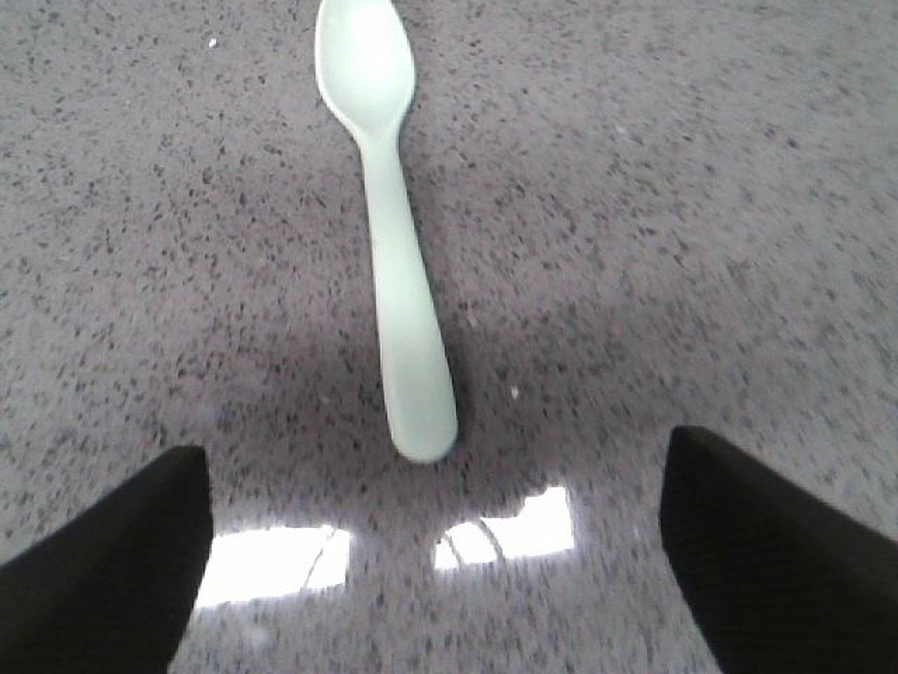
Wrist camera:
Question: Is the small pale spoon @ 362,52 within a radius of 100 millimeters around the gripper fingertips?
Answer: no

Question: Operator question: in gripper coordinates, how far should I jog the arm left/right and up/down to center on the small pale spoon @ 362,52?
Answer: left 22 millimeters, then up 66 millimeters

